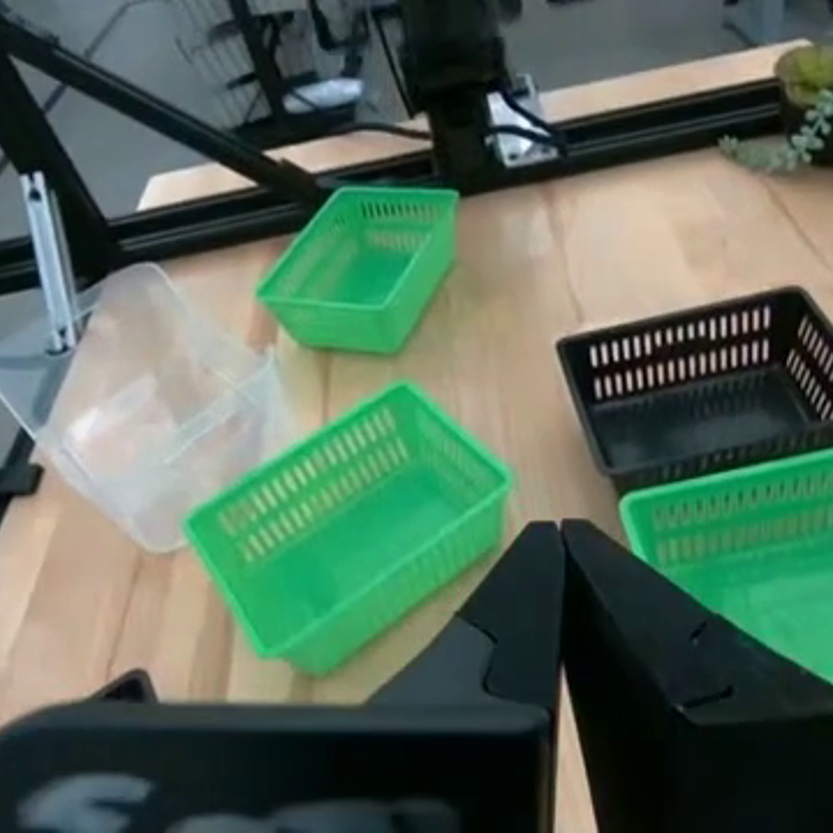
sideways alignment to the black basket at pixel x=723, y=385 ... 14 cm to the right.
end effector tip to the green basket at pixel x=357, y=521 distance ... 36 cm.
the black basket at pixel x=723, y=385 depth along approach from the jaw tips ... 36 cm.
